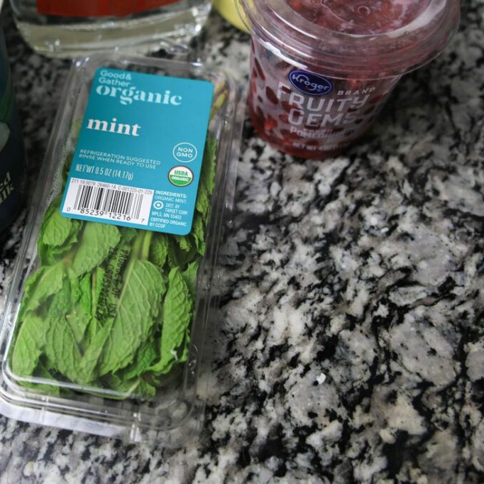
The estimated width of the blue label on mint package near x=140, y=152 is 52 mm.
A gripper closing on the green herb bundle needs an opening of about 74 mm.
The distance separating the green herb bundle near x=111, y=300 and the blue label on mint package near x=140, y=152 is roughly 67 mm.
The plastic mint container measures 76 mm across.
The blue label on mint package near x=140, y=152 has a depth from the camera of 443 mm.
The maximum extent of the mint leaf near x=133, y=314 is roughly 43 mm.
